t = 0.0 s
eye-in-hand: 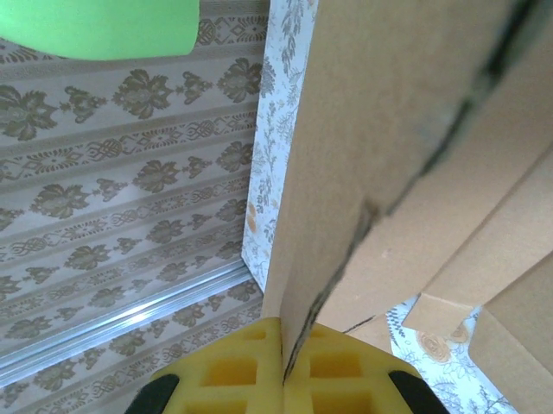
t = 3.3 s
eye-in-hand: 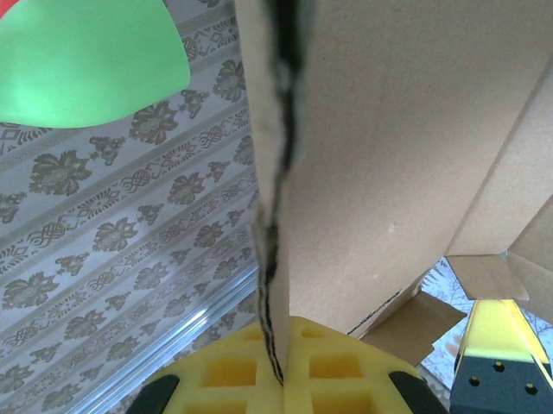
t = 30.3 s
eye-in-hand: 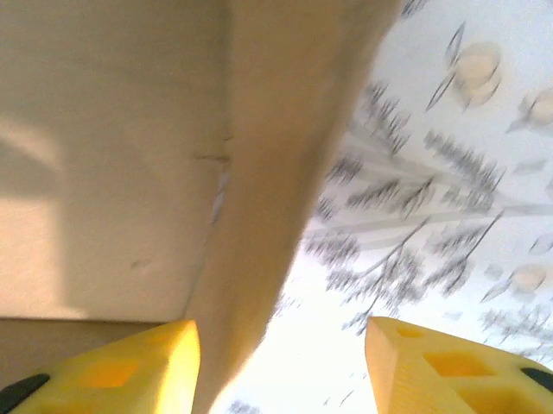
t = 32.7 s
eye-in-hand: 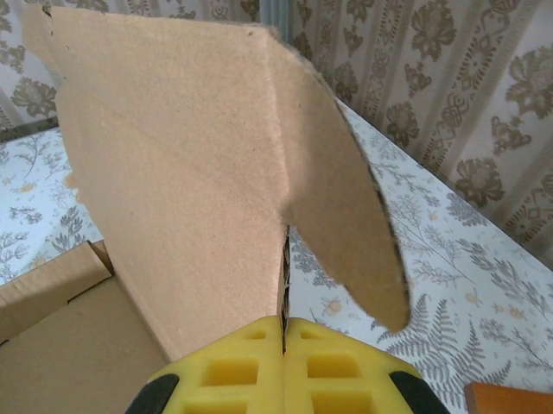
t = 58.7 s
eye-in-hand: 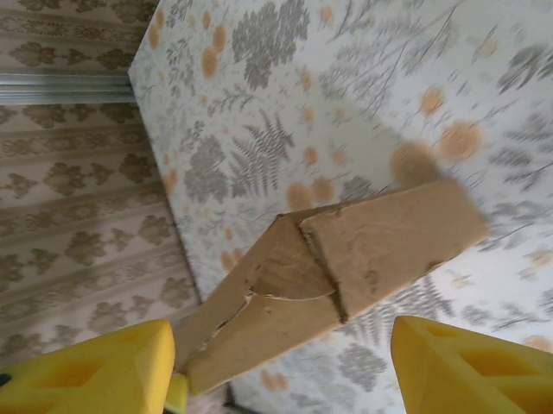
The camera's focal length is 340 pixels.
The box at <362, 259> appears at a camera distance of seventeen centimetres.
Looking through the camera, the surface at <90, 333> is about sixty-one centimetres away.
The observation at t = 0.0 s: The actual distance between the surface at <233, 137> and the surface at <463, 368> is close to forty-three centimetres.
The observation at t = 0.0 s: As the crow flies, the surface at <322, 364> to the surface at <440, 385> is thirty-six centimetres.
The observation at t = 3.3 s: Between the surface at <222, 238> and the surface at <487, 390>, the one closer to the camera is the surface at <487, 390>.
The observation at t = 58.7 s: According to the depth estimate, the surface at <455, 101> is twenty-five centimetres from the camera.
